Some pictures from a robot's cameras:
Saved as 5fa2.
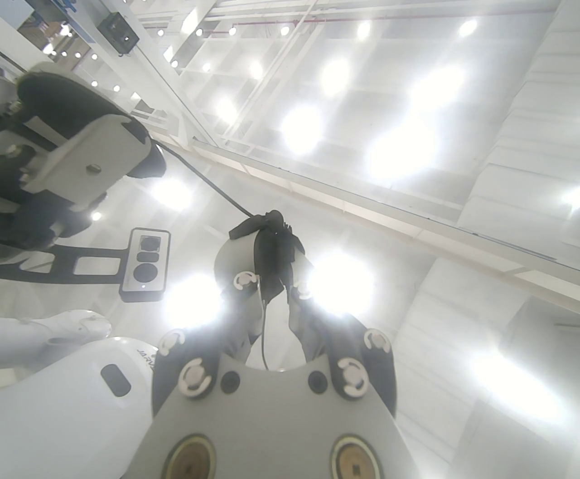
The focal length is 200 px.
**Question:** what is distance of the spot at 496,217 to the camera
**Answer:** Around 5.9 ft

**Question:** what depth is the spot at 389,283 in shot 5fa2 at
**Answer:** Around 8.9 ft

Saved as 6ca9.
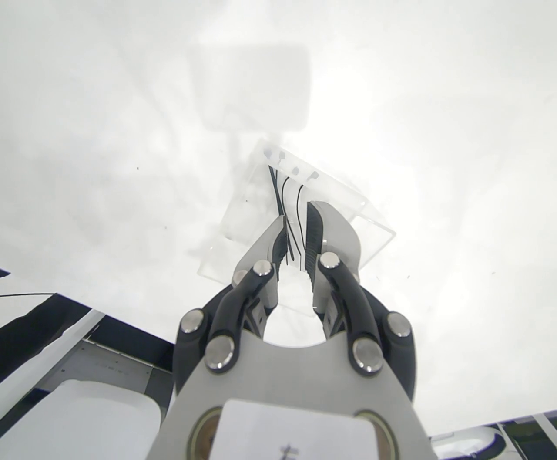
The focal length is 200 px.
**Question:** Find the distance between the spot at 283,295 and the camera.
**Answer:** Around 0.7 ft

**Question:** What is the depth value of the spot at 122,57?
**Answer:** Around 0.4 ft

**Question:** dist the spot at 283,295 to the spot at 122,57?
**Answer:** Around 0.7 ft

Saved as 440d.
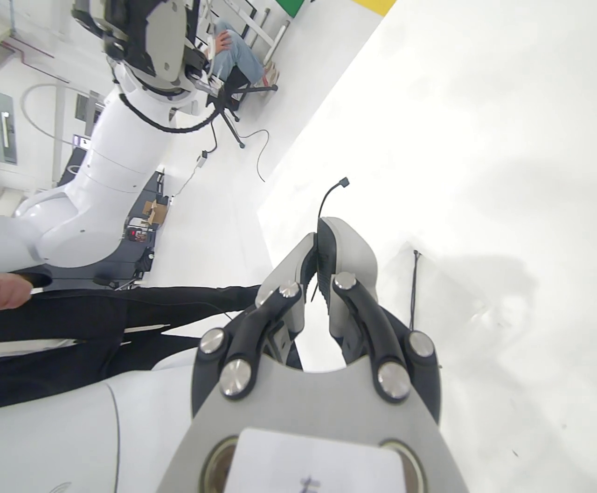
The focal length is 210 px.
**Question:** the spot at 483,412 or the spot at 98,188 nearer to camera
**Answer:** The spot at 483,412

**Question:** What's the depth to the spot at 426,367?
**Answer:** Around 0.2 ft

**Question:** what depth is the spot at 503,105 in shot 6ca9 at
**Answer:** Around 0.4 ft

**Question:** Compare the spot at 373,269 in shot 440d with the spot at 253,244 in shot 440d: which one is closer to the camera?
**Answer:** The spot at 373,269 in shot 440d

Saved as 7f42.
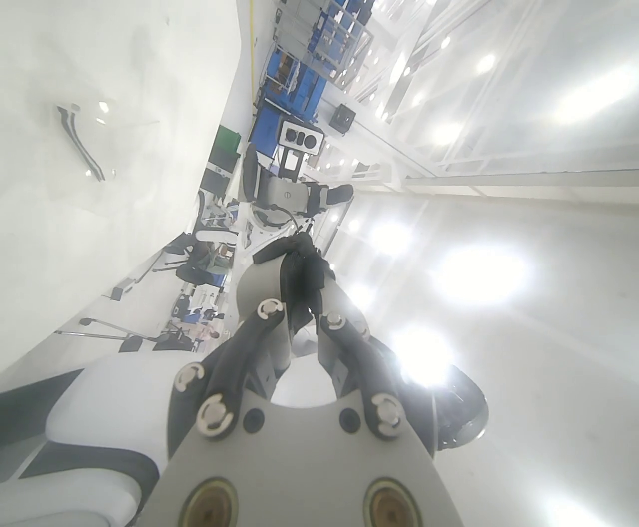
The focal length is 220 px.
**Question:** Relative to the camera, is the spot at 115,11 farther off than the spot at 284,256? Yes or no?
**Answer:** Yes

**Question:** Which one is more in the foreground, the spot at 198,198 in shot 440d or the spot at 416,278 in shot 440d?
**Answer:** The spot at 416,278 in shot 440d

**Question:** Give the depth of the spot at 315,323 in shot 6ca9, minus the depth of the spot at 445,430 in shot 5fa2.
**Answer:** -5.2 ft

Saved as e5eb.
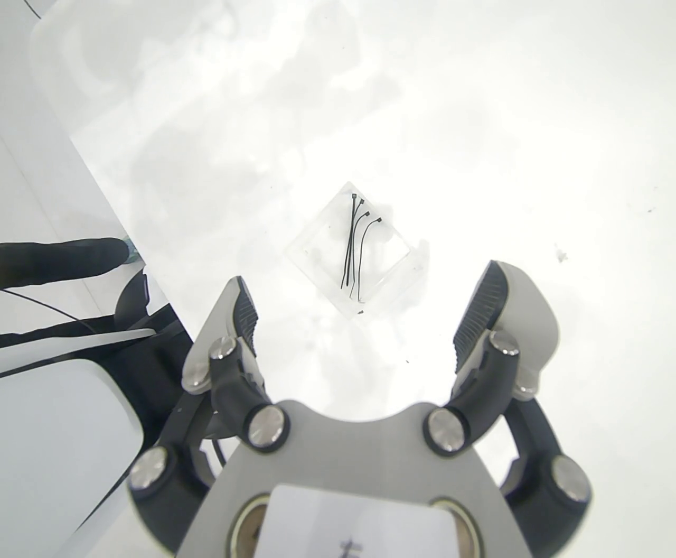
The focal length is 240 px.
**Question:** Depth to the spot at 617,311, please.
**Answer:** Around 0.7 ft

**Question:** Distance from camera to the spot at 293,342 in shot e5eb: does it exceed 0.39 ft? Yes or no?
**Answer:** Yes

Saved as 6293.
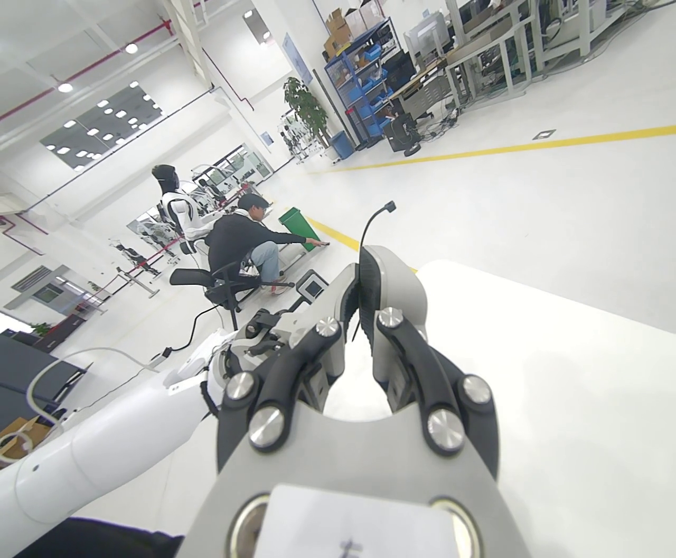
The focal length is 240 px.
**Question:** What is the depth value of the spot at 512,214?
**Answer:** Around 4.9 ft

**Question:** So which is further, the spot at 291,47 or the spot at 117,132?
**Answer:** The spot at 117,132

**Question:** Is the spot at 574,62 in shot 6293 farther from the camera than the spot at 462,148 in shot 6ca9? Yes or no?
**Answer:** Yes

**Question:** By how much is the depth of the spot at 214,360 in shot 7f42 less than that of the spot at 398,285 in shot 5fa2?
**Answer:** 8.5 ft

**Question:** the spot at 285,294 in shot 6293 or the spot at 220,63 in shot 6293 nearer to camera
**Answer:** The spot at 285,294 in shot 6293

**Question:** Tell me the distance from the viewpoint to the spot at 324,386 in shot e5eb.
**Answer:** Around 0.9 ft

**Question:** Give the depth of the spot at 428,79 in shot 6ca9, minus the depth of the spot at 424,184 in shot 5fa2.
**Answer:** -8.3 ft

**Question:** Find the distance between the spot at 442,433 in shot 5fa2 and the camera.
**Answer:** Around 5.9 ft

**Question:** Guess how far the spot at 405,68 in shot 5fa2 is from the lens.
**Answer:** Around 10.4 ft

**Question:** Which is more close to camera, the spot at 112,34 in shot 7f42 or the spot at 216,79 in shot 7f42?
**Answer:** The spot at 112,34 in shot 7f42

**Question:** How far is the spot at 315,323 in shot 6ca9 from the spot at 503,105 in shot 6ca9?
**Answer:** Around 0.8 ft

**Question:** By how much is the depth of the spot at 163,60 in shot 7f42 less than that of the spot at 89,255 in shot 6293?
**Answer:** 16.0 ft

